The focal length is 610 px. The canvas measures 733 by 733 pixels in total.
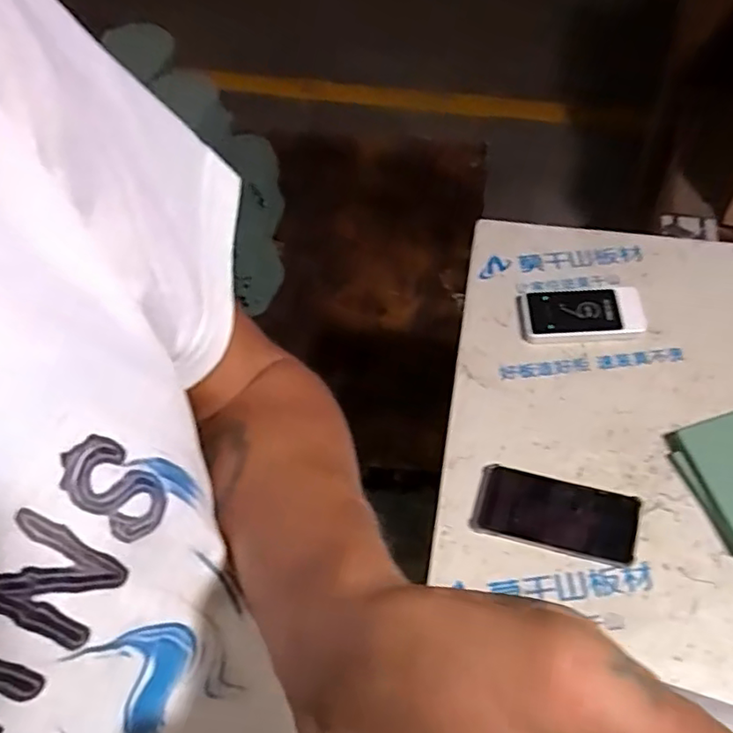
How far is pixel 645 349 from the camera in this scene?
703 millimetres

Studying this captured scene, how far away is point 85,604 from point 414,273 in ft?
4.901

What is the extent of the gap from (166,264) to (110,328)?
5.2cm

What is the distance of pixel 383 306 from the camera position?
5.449 feet

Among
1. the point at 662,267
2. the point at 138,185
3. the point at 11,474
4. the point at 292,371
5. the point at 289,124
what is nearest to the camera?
the point at 11,474

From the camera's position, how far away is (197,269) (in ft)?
0.960

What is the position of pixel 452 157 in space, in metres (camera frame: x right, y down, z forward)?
(0.268, -0.602, 1.876)

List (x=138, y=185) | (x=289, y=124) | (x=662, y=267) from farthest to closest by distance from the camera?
(x=289, y=124) > (x=662, y=267) > (x=138, y=185)

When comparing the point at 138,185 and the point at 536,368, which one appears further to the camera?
the point at 536,368

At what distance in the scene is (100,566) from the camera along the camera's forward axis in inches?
7.82

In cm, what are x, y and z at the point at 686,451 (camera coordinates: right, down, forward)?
(35.2, 9.3, 61.3)

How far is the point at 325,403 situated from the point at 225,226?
3.81 inches

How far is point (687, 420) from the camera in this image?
25.12 inches

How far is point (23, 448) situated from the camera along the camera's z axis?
18.3cm

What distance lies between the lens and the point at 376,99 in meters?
2.188

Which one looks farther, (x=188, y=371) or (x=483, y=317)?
(x=483, y=317)

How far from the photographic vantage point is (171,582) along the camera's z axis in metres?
0.228

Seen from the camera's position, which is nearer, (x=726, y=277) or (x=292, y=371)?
(x=292, y=371)

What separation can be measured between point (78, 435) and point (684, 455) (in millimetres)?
604

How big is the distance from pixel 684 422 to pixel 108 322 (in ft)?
2.001

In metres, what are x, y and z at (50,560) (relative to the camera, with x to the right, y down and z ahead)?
(-0.090, 0.058, 0.186)

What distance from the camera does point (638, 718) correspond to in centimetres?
10.7

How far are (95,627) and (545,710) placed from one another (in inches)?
5.82
